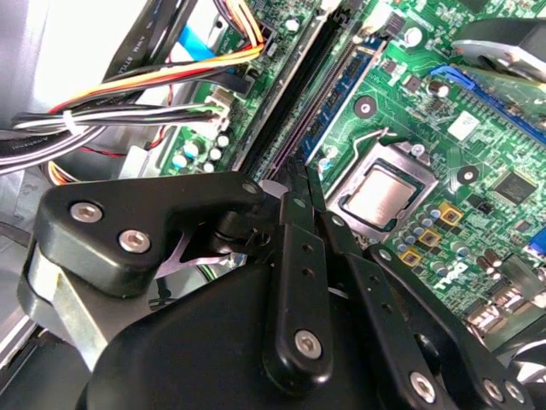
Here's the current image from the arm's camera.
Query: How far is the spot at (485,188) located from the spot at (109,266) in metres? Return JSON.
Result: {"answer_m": 0.207}
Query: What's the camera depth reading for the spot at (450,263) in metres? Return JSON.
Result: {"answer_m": 0.225}
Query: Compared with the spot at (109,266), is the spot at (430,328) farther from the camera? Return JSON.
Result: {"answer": true}
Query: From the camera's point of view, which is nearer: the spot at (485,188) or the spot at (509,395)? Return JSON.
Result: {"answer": "spot at (509,395)"}
